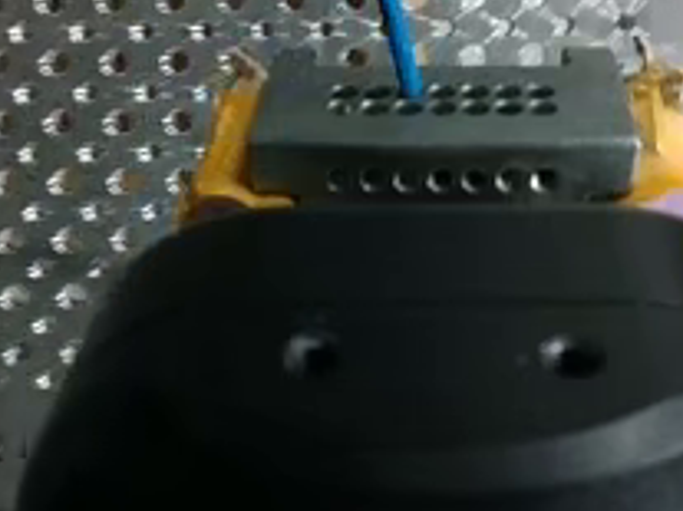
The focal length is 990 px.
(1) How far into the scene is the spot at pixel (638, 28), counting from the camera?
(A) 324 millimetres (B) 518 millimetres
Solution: (A) 324 millimetres
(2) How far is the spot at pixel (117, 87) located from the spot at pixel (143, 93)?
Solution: 9 millimetres
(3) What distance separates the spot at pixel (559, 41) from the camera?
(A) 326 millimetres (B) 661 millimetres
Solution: (A) 326 millimetres
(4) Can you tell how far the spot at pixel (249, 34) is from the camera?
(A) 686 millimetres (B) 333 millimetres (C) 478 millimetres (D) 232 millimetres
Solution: (B) 333 millimetres
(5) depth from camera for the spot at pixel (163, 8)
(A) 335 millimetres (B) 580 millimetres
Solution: (A) 335 millimetres
